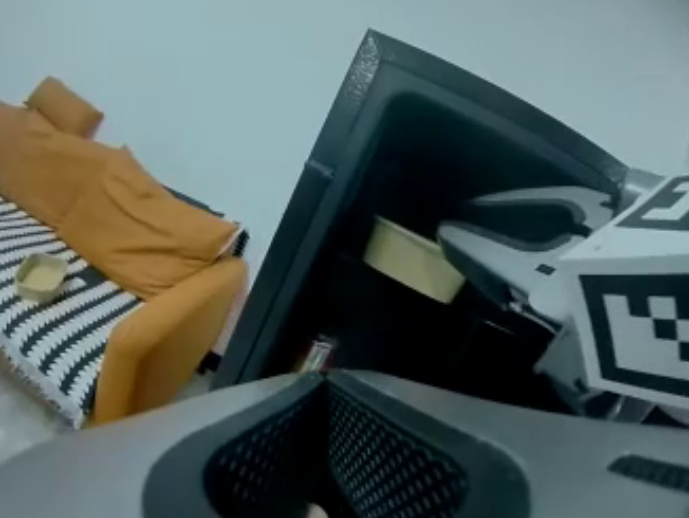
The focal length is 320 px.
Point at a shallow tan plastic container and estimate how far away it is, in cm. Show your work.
Pixel: (413, 261)
Endpoints: (370, 238), (463, 285)
Apparent size = √((463 - 370)² + (285 - 238)²) = 104 px
Physical size ≈ 10.2 cm
Distance = focal length × physical size / apparent size = 320 × 10.2 / 104 = 31.4 cm
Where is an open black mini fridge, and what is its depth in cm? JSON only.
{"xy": [315, 237], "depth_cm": 23.1}
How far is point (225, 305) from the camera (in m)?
0.977
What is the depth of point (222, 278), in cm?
94.8
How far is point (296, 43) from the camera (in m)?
1.065
